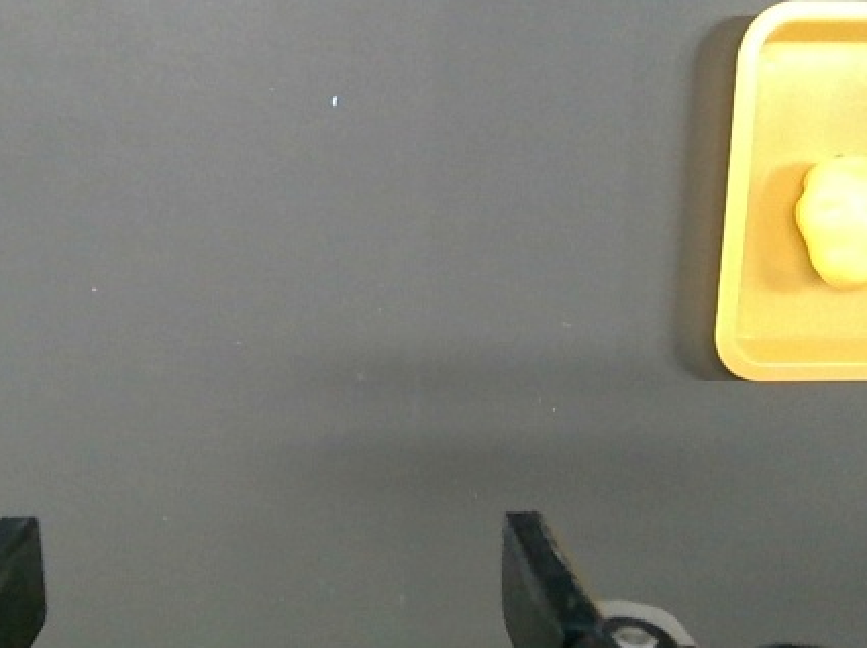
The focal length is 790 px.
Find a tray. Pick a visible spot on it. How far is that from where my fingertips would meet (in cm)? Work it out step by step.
Where the fingertips would meet: pixel (275, 566), depth ≈ 16.4 cm
Tray: pixel (837, 76), depth ≈ 55.5 cm
Ahead = object depth - fingertip depth = 55.5 - 16.4 = 39.1 cm
Right of the fingertips ≈ 37.4 cm
Down from the fingertips ≈ -19.8 cm
Total distance = √(ahead² + right² + down²) = √(39.1² + 37.4² + (-19.8)²) = 57.6 cm
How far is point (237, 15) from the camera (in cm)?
54.4
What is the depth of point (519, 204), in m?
0.570
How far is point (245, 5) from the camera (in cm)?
54.3
